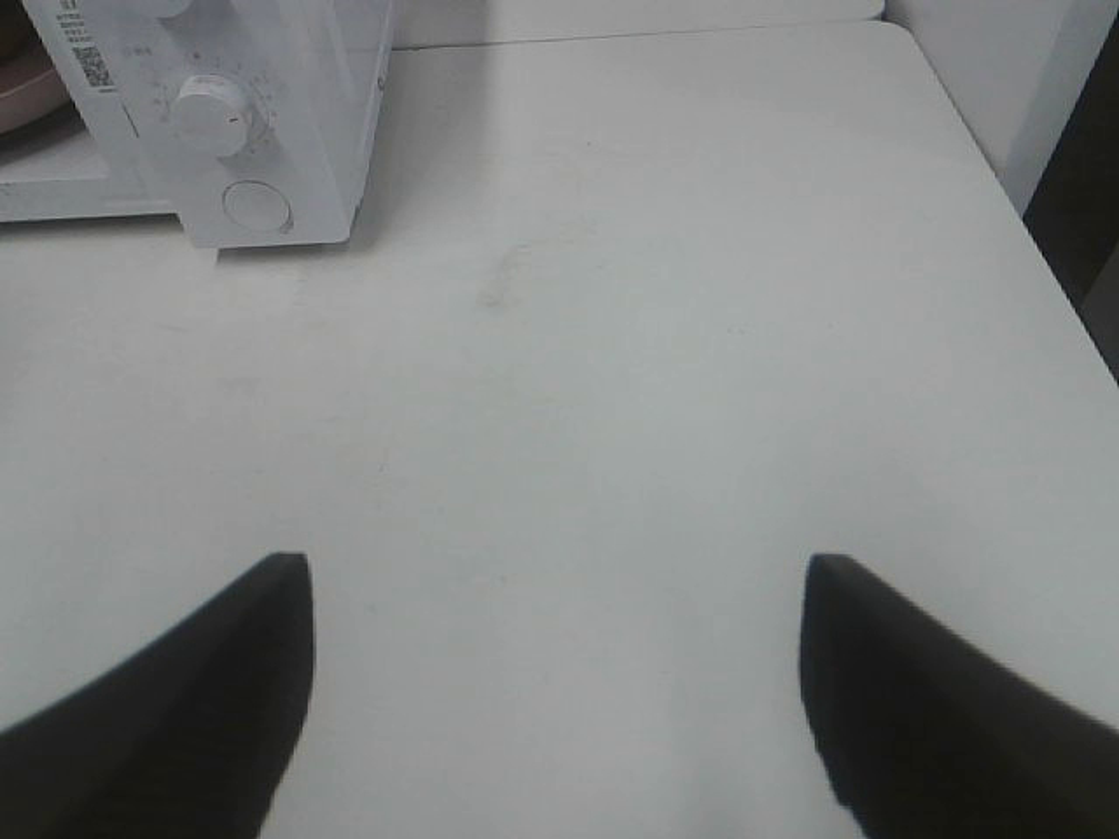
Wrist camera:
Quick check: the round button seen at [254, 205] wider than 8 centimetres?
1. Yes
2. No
2
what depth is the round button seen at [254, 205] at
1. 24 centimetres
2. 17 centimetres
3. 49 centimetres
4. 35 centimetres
3
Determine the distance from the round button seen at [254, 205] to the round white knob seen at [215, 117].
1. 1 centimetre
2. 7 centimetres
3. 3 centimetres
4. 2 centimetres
2
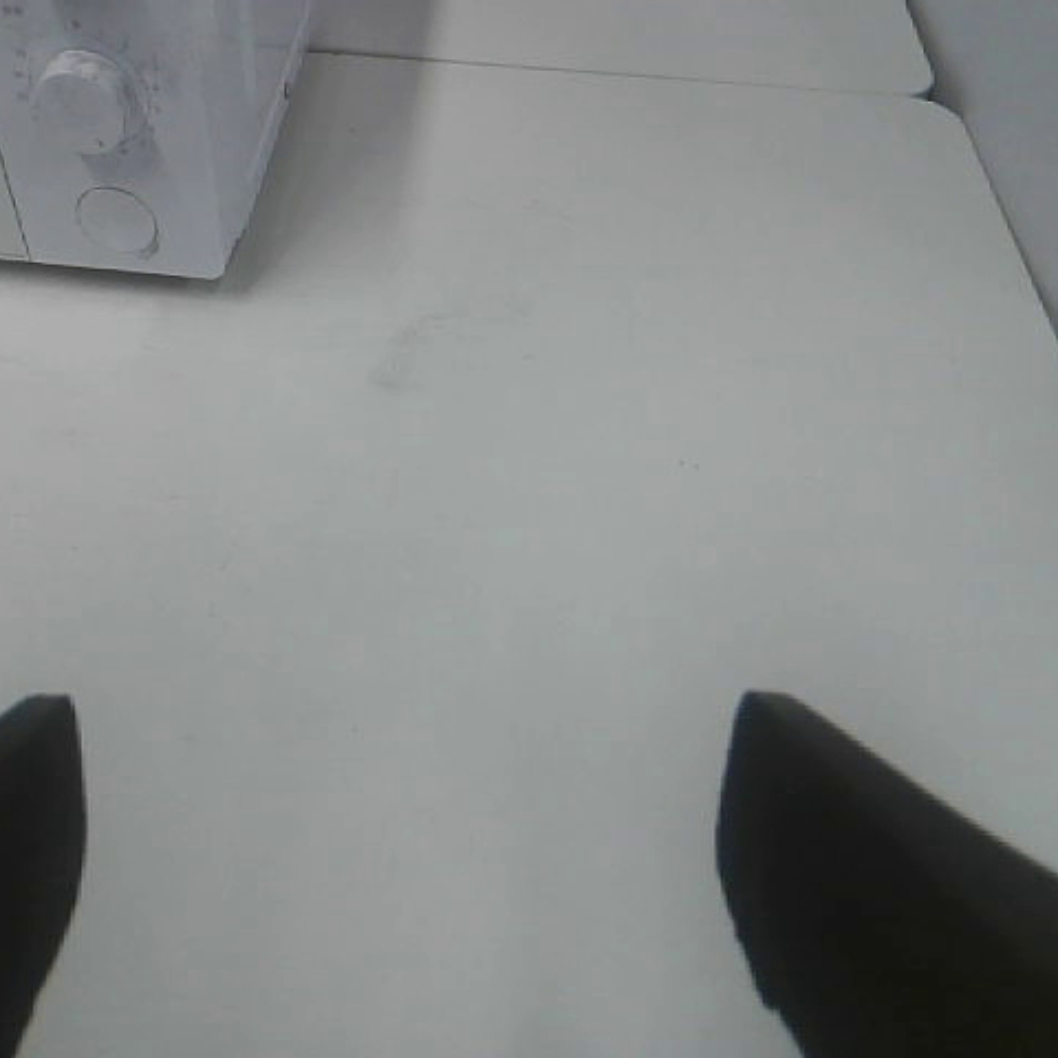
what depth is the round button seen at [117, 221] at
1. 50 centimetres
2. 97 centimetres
1
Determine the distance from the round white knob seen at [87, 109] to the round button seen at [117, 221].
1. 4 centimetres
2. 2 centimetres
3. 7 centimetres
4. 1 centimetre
3
